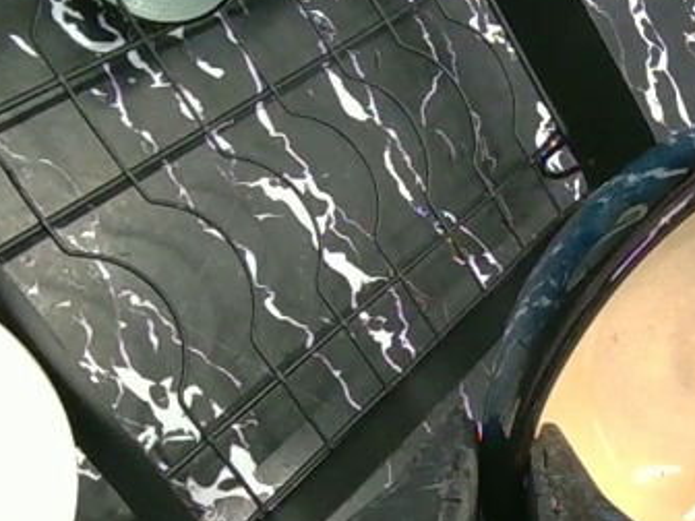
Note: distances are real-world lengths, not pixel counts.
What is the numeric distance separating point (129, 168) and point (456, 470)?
26.8cm

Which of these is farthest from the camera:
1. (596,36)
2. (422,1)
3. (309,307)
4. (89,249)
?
(422,1)

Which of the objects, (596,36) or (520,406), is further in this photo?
(596,36)

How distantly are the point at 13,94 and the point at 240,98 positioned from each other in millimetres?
86

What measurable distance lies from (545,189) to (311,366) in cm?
17.4

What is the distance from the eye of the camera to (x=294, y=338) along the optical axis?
1.238 ft

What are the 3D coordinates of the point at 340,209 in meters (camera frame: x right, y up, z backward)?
(-0.001, 0.022, -0.403)

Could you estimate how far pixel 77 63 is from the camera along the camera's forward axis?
0.357m

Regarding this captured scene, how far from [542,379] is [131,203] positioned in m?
0.264

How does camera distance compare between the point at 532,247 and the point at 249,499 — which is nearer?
the point at 249,499

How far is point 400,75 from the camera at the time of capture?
437mm

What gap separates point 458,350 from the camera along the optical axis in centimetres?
41.9

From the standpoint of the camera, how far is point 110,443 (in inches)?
10.81

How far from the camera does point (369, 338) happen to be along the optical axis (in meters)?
0.396

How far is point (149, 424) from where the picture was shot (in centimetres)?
33.9

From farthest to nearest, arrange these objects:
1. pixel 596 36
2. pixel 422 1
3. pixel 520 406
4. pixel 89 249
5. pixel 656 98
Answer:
1. pixel 656 98
2. pixel 422 1
3. pixel 596 36
4. pixel 89 249
5. pixel 520 406

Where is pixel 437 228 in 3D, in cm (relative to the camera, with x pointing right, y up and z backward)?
(4.4, 1.5, -42.9)

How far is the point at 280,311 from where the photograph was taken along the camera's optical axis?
37.7cm

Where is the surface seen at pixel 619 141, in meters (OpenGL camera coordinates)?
(0.140, 0.062, -0.449)

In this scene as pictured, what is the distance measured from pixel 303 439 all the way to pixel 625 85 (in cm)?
22.7

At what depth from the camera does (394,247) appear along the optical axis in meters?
0.414

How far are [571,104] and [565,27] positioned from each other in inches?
1.64

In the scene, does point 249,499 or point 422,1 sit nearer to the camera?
point 249,499
